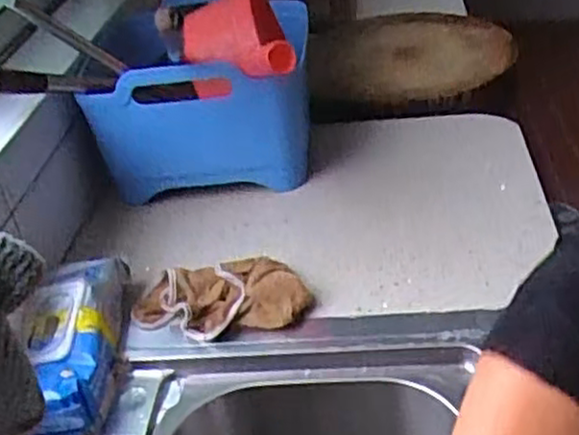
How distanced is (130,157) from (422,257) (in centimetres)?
38.9

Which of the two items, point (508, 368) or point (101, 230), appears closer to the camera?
point (508, 368)

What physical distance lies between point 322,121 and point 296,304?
401 mm

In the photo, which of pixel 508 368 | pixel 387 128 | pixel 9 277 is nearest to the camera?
pixel 508 368

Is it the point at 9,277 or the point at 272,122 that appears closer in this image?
the point at 9,277

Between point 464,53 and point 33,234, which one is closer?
point 33,234

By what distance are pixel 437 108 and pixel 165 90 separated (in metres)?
0.420

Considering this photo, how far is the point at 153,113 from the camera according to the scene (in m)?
0.911

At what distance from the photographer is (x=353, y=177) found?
992mm

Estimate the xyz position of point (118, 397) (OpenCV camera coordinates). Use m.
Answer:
(-0.169, 0.178, 0.740)

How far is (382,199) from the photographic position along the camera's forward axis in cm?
93.8

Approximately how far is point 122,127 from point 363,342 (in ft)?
1.346

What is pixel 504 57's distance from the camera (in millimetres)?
1165

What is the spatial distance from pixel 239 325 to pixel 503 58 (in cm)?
66.1

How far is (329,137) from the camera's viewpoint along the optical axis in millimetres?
1099

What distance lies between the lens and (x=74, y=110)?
89.4cm

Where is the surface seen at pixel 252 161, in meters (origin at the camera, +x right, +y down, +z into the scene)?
(-0.049, -0.073, 0.961)

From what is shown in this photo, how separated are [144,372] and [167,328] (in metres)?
0.052

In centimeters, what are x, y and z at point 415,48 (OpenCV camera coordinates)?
(21.2, -28.5, 123.1)

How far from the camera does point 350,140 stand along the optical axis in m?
1.098

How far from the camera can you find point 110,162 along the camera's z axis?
37.43 inches

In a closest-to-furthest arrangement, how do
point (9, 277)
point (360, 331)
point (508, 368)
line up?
point (508, 368) → point (9, 277) → point (360, 331)

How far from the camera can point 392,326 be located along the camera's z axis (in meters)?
0.753
